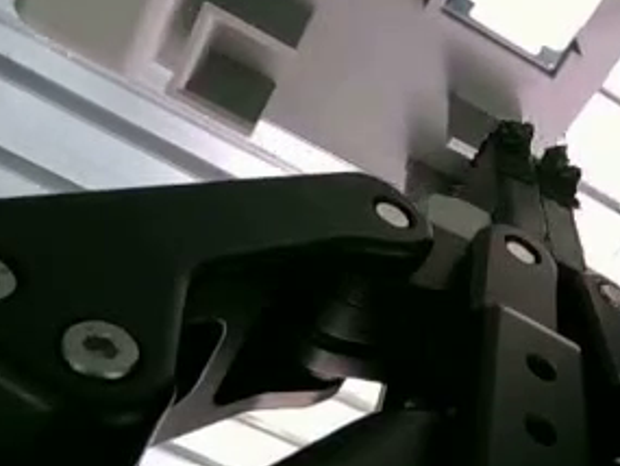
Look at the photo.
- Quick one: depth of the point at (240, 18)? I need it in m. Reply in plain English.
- Its depth is about 0.293 meters.
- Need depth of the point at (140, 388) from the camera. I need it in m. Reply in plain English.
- 0.074 meters, roughly.
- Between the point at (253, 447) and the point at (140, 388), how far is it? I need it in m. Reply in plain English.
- approx 0.396 meters
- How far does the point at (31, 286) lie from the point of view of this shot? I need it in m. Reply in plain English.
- 0.080 meters, roughly.
